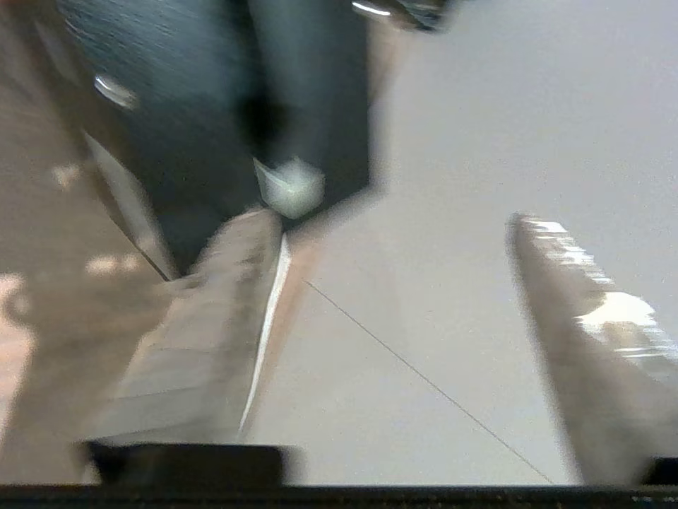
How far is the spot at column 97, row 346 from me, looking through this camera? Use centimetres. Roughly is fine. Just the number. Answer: 43
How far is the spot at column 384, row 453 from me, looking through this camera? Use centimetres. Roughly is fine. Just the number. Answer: 52
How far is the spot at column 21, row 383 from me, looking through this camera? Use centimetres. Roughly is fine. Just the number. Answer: 39
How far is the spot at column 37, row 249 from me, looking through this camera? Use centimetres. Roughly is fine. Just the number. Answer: 35
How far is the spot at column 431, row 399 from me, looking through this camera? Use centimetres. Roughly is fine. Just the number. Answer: 49
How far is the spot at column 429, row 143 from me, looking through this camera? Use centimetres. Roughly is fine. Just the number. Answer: 49
